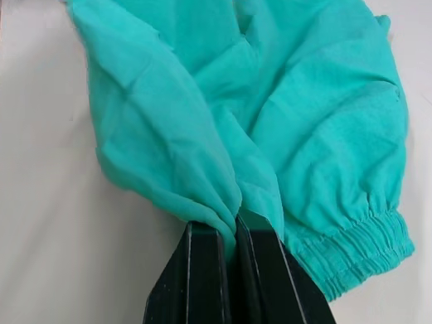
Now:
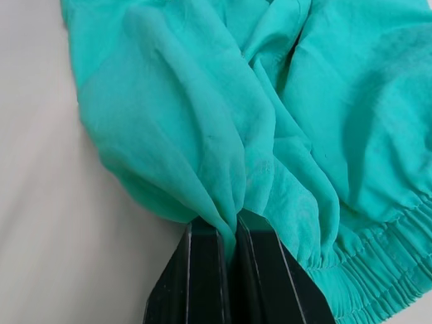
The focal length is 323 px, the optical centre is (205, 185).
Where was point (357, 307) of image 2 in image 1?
hidden
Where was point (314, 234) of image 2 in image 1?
hidden
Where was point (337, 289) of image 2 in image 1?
hidden
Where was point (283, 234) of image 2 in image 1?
hidden
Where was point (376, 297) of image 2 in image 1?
hidden
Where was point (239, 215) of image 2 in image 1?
on the gripper
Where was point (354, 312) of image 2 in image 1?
hidden
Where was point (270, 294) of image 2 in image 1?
on the gripper
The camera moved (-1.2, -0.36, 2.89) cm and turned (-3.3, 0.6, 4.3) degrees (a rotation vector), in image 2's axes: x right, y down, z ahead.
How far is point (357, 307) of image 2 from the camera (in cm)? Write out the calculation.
In image 1: hidden, so can't triangulate
Depth ≈ 10.6 cm
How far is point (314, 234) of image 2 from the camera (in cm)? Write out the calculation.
In image 1: hidden, so can't triangulate
Depth ≈ 10.9 cm
